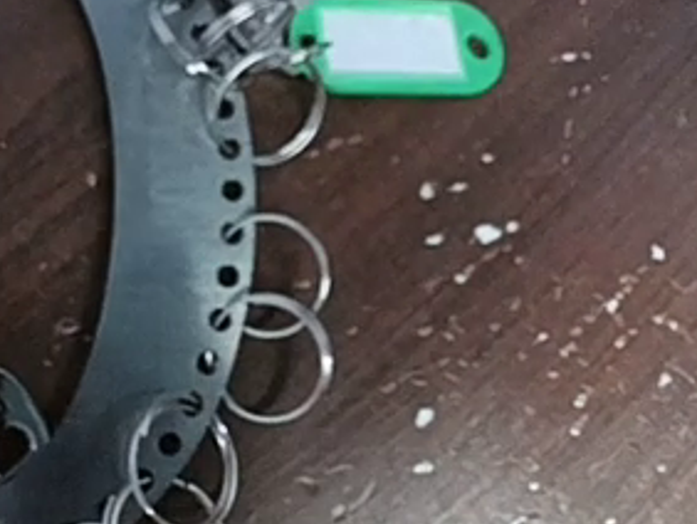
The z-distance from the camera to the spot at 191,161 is 15.1 centimeters.
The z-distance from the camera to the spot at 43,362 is 14.2 centimeters.
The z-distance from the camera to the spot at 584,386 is 17.2 centimeters.
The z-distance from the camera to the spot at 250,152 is 15.5 centimeters.
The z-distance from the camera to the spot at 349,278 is 16.1 centimeters.
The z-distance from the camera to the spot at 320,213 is 16.2 centimeters.
